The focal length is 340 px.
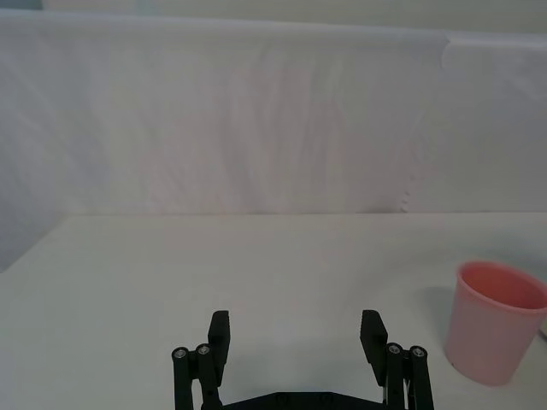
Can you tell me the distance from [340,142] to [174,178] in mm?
284

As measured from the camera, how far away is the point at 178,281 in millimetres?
423

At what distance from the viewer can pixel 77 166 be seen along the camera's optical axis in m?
0.545

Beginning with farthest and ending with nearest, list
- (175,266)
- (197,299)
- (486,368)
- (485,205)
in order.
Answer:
(485,205), (175,266), (197,299), (486,368)

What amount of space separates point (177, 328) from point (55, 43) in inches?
16.47

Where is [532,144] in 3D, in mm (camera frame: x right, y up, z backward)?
(457, 108, -600)

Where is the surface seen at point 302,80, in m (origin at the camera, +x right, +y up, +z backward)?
(0.040, 0.189, -0.514)

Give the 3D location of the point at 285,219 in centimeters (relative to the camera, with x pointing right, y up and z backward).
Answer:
(1.7, -2.5, -59.9)

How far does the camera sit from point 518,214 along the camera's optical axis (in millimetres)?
654

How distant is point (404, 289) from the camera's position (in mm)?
427

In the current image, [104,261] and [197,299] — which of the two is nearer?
[197,299]

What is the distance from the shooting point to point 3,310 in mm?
365

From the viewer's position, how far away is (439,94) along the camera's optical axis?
1.779 feet

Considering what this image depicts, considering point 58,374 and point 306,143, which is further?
point 306,143

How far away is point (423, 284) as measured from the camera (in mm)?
435

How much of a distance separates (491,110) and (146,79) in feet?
1.823

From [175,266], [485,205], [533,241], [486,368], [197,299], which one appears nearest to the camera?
[486,368]

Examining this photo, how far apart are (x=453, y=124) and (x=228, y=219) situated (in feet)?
1.364

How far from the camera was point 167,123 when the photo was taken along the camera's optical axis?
1.731 ft

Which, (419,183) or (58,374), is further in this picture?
(419,183)

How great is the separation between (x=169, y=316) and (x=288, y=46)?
39.5 cm

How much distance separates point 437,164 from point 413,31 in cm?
22.8

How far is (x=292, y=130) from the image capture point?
550 millimetres
